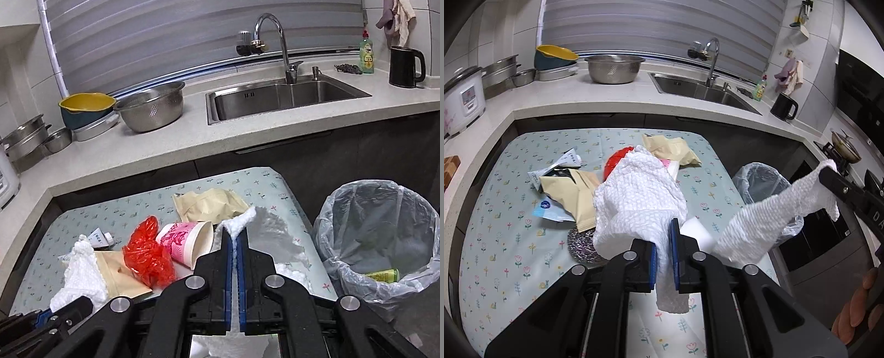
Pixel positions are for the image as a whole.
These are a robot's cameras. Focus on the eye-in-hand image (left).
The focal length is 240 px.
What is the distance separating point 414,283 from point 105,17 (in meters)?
1.405

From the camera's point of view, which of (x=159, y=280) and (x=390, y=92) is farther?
(x=390, y=92)

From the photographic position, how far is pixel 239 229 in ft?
0.385

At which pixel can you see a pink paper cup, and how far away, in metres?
(187, 240), 0.372 metres

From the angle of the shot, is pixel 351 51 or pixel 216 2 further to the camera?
pixel 351 51

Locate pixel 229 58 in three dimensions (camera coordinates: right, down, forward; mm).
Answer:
(40, -578, 1060)

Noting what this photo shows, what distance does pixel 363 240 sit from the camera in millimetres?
498

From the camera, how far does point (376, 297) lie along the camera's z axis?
260 mm

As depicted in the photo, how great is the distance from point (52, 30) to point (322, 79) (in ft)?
4.574

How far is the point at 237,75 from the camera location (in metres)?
1.052

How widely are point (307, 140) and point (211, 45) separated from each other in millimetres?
707

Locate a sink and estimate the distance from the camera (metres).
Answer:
(284,96), 1.024 metres

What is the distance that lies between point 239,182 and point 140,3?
98.0cm

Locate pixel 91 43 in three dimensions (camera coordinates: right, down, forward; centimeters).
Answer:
(-65.2, -66.5, 93.2)

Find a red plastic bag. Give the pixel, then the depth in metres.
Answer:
[148,256], 0.326 metres

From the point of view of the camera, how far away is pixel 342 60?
3.379ft

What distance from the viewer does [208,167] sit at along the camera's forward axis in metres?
0.659

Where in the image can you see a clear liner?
[381, 240]

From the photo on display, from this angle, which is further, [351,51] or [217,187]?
[351,51]

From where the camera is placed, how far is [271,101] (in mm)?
1043

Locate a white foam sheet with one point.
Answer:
(273, 237)

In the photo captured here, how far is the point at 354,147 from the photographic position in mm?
668
